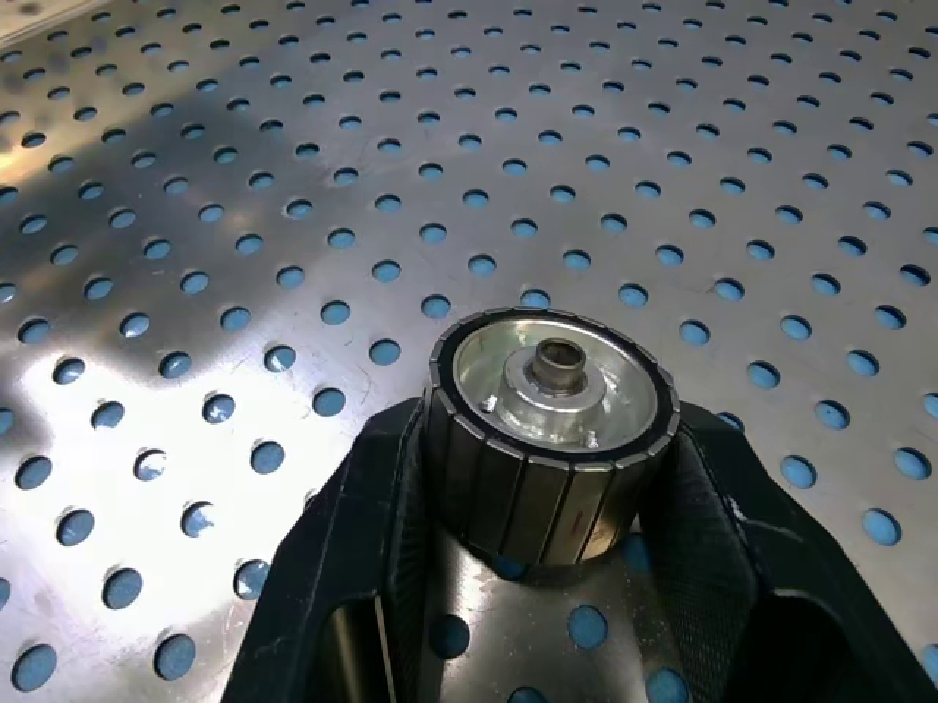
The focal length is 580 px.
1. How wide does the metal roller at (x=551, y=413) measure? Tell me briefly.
The real width of the metal roller at (x=551, y=413) is roughly 1.3 inches.
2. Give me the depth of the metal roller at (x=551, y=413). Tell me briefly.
From where the picture was taken, the metal roller at (x=551, y=413) is about 3.1 inches away.
